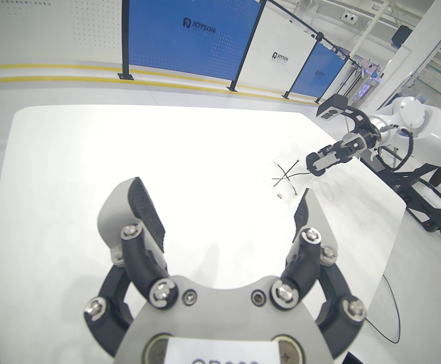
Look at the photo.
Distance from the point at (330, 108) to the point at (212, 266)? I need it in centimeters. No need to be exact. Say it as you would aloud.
Thirty-nine centimetres.

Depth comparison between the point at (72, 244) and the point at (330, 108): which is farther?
The point at (330, 108).

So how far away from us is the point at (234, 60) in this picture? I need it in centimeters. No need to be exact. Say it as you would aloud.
Two hundred fifteen centimetres.

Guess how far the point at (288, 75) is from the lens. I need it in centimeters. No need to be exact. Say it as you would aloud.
Two hundred eighty centimetres.

